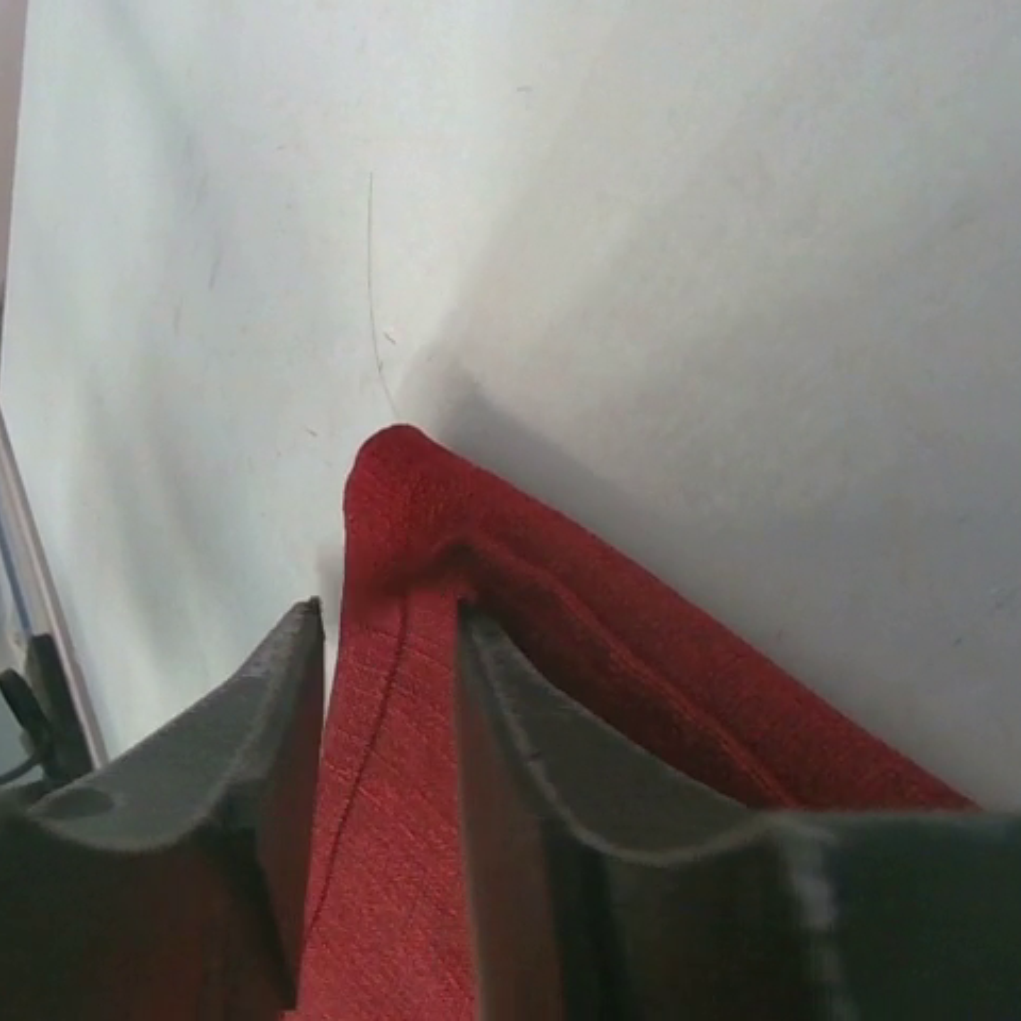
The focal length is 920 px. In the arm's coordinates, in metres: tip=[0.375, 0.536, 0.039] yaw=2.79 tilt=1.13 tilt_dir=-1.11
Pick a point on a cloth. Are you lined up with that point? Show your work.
Cloth: at (454, 541)
Where the gripper would land if lowered straight down: (435, 604)
Error right in the picture: about 0.006 m
Error up in the picture: about 0.013 m
Picture right, in the arm's axes = (cos(yaw), sin(yaw)) = (cos(2.79), sin(2.79)) = (-0.939, 0.344)
Picture up, in the arm's axes = (-sin(yaw), cos(yaw)) = (-0.344, -0.939)
Move = error right * picture right + error up * picture up = 0.006 * (-0.939, 0.344) + 0.013 * (-0.344, -0.939) = (-0.010, -0.010) m
New position = tip + move = (0.375, 0.536) + (-0.010, -0.010) = (0.365, 0.526) m
Distance to move = sqrt((-0.010)^2 + (-0.010)^2) = 0.014 m
Lined up (within 0.02 m)? 0.014 < 0.02, so yes
